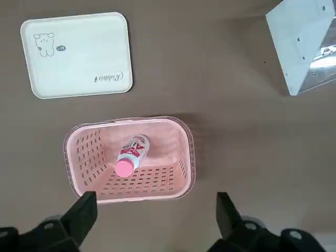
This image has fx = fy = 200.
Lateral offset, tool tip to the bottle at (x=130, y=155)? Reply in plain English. I'd say 8.3 centimetres left.
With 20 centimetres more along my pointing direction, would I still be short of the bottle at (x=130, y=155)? yes
